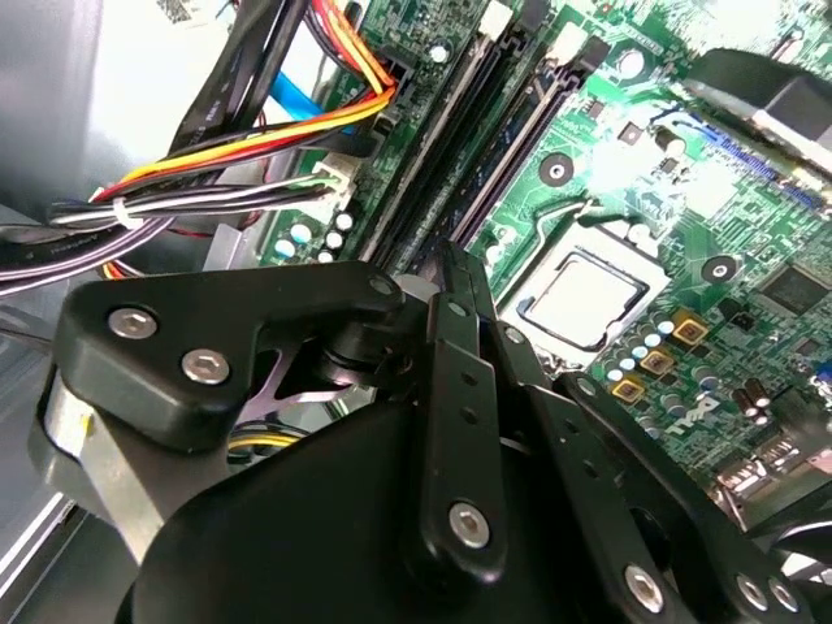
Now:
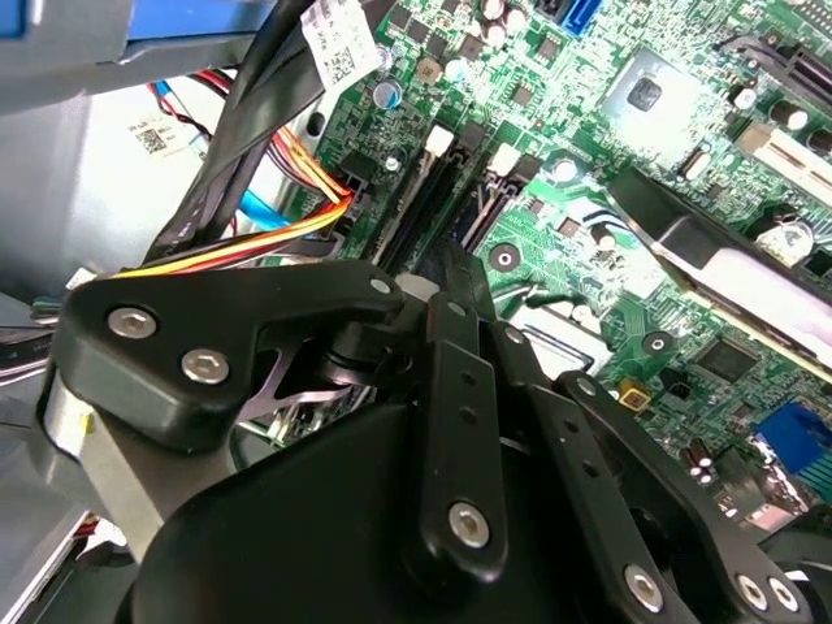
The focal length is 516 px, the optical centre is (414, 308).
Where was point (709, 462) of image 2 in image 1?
[766, 402]
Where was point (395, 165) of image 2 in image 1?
[442, 56]
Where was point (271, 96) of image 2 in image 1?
out of view
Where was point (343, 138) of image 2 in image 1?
[384, 28]
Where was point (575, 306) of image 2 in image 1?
[631, 225]
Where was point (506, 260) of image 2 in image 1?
[558, 173]
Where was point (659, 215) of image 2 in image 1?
[765, 77]
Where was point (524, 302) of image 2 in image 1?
[576, 220]
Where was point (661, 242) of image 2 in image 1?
[767, 109]
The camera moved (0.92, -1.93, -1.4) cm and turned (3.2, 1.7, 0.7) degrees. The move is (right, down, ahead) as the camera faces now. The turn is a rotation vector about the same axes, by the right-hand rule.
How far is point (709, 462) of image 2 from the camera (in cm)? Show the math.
Same point in image 1: (766, 402)
Lens distortion: small
Without the rotation = (766, 402) rotated by (-3.2, -1.7, -0.7) degrees = (749, 426)
Disparity in x = 749 - 709 = 40 px
Pixels from centre = 749 - 414 = 335 px
Depth = (focal length * move right - pixels from centre * move ahead) / disparity = (516 * 0.92 - 335 * (-1.4)) / 40 = (474.72 - (-469)) / 40 = 943.72 / 40 = 23.6 cm
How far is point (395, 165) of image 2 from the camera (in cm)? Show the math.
Same point in image 1: (442, 56)
Lens distortion: small
Without the rotation = (442, 56) rotated by (-3.2, -1.7, -0.7) degrees = (423, 91)
Disparity in y = 91 - 165 = -74 px
Pixels from centre = 91 - 308 = -217 px
Depth = (focal length * move down - pixels from centre * move ahead) / disparity = (516 * (-1.93) - (-217) * (-1.4)) / (-74) = (-995.88 - 303.8) / (-74) = -1299.68 / (-74) = 17.6 cm
